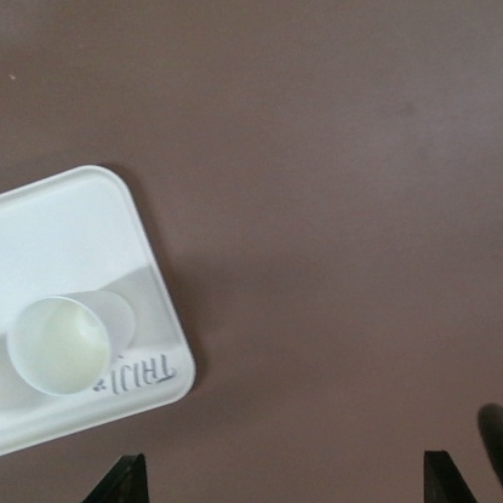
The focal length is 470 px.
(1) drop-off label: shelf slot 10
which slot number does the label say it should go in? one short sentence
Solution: it should go in slot 10.
(2) How far forward until the jaws are level with the tray near (34, 238), in cm?
Solution: 26 cm.
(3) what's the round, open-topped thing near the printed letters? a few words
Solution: a small plastic cup
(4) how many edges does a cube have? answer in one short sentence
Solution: a cube has 12 edges.
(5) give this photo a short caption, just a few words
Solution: cup on a tray, seen from above
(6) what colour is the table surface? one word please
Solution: brown
